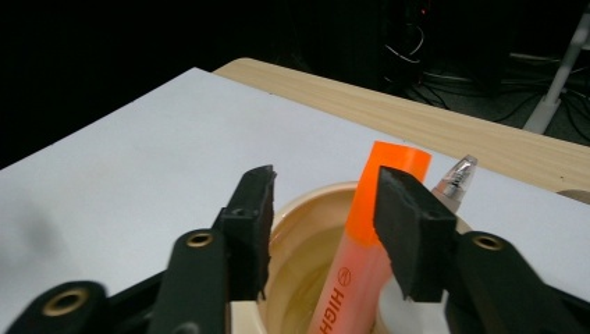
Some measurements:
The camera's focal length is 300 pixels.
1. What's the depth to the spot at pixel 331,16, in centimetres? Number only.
119.7
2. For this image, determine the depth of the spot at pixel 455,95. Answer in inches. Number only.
56.3
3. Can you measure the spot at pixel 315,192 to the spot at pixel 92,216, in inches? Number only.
10.7
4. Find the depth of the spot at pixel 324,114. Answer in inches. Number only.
14.0
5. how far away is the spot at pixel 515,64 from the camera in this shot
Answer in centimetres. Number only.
150.4
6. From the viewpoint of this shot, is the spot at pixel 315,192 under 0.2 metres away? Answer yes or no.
Yes.
